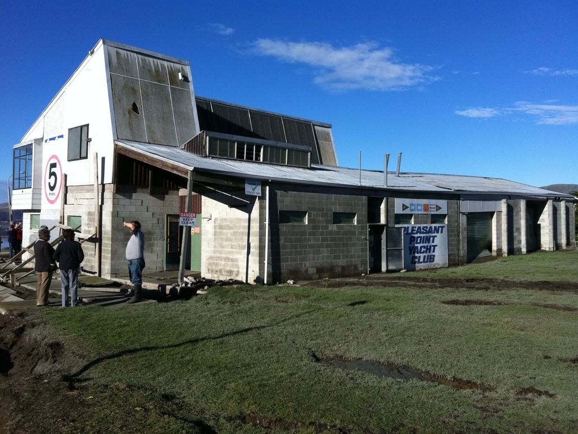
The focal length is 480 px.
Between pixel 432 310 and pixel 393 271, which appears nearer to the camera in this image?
pixel 432 310

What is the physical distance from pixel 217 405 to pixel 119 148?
12.9 metres

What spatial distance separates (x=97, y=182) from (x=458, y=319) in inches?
498

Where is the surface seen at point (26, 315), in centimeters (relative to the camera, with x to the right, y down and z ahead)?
(-535, 200, 980)

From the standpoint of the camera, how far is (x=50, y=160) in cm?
2041

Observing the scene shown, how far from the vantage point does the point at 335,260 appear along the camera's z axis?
16797 mm

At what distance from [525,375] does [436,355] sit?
122 cm

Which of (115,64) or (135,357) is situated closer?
(135,357)

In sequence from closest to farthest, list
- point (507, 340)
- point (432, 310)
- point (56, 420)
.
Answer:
1. point (56, 420)
2. point (507, 340)
3. point (432, 310)

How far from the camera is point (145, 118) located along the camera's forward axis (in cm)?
1805

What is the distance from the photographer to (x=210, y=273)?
1667 cm

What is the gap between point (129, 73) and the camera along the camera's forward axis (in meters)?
18.3

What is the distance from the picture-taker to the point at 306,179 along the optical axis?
52.6ft

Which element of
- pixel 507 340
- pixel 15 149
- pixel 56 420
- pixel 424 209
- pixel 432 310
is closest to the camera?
pixel 56 420

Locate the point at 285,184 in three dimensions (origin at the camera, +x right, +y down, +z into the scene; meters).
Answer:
(-0.10, -1.05, 15.30)

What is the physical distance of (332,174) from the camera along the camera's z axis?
20000mm

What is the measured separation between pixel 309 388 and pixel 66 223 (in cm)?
1614

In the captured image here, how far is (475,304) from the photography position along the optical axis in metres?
11.2

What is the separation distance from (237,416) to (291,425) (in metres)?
0.59

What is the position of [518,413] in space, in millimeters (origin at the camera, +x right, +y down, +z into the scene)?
(2348, 2009, 4914)

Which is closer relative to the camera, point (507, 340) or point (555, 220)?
point (507, 340)

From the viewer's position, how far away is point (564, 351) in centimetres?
707

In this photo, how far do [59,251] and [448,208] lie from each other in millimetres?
16020
